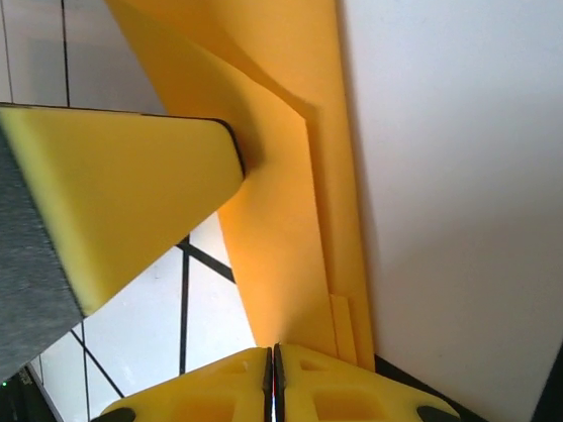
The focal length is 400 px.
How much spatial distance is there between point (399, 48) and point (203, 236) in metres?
0.076

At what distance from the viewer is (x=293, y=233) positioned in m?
0.087

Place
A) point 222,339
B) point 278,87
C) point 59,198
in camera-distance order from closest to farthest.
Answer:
point 59,198
point 278,87
point 222,339

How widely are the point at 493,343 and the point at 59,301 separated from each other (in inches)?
2.85

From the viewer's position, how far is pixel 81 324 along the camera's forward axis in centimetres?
22.1

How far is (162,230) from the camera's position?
0.070 m

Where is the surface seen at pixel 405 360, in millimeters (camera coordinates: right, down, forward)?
(25, 30, 79)

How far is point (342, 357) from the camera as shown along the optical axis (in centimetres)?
8.5

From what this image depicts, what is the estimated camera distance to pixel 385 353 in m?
0.082

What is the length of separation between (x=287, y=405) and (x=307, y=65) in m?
0.061

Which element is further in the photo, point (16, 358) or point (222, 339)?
point (222, 339)

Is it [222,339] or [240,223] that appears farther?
[222,339]

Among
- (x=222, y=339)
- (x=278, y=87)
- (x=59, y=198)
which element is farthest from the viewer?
(x=222, y=339)

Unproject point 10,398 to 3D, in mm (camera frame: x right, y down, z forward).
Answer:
(-235, 163, 331)

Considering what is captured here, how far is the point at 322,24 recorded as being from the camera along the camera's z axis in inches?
2.99

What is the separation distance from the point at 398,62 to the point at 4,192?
0.068 m

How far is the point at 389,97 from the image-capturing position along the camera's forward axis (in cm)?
7.3

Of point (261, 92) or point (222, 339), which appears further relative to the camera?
point (222, 339)

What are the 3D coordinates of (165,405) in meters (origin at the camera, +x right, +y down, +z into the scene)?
(-0.019, 0.032, 0.064)

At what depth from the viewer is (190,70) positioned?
98 mm

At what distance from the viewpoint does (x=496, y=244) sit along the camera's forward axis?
6.4 cm

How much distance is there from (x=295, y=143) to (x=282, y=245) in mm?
24

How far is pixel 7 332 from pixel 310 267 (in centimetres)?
5.7
